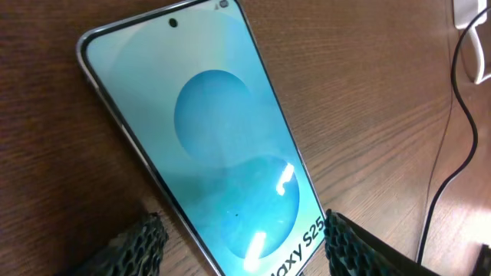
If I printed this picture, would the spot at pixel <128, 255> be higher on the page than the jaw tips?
no
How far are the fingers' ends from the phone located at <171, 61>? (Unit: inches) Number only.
2.7
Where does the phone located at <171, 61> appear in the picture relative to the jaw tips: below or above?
above
